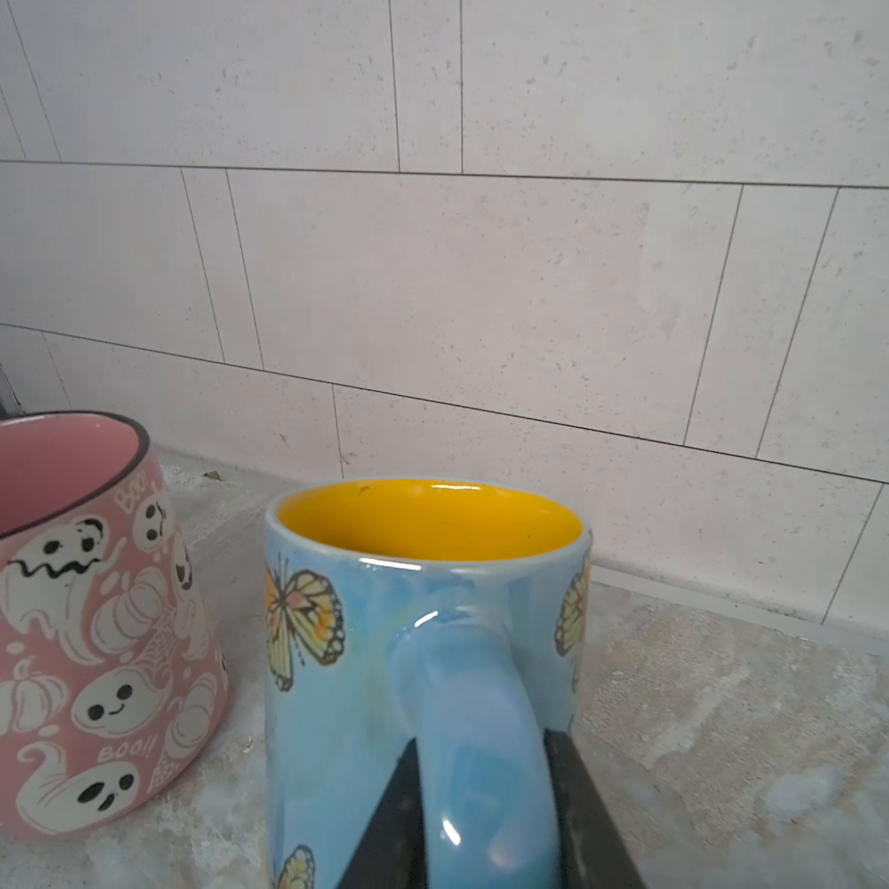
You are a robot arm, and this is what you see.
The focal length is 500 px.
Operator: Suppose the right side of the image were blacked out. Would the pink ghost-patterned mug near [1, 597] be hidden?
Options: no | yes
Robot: no
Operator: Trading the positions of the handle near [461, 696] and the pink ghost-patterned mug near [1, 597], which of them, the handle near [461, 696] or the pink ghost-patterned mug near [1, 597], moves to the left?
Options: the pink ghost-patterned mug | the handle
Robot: the handle
